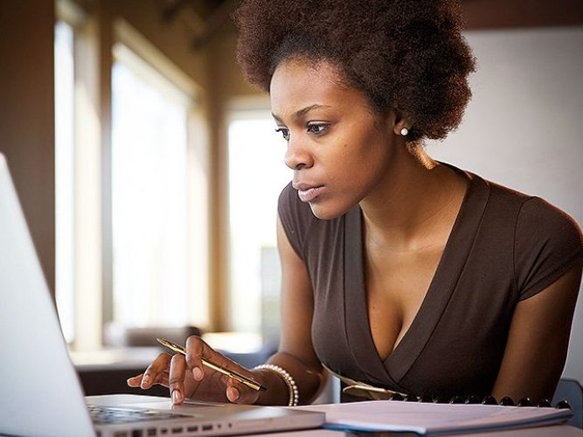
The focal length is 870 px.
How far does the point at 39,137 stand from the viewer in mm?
3588

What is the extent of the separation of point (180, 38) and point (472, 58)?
6.51 m

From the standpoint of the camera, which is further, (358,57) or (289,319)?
(289,319)

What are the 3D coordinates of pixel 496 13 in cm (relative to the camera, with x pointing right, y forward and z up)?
(67, 287, 67)

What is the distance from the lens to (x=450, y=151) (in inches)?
114

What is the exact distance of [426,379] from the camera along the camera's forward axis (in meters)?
1.61

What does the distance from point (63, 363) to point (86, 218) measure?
17.1ft

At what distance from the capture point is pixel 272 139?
9.10 meters

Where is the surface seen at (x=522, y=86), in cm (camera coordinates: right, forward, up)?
(74, 280, 42)

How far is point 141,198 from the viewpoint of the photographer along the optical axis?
705cm

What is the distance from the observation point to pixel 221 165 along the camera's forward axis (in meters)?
9.22

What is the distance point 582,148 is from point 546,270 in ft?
4.27

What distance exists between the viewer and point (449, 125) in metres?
1.70

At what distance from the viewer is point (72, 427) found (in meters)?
0.79

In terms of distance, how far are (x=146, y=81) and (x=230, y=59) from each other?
1920mm

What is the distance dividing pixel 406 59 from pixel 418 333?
0.50 metres

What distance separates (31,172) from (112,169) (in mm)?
2715

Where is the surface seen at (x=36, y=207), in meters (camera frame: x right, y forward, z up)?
(-1.06, 3.60, 0.05)

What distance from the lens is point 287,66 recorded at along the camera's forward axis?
1.54 m

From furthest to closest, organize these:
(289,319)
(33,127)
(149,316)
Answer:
(149,316), (33,127), (289,319)

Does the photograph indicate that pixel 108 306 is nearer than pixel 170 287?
Yes

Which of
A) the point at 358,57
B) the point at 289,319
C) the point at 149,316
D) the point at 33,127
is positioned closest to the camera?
the point at 358,57

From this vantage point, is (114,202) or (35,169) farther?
(114,202)
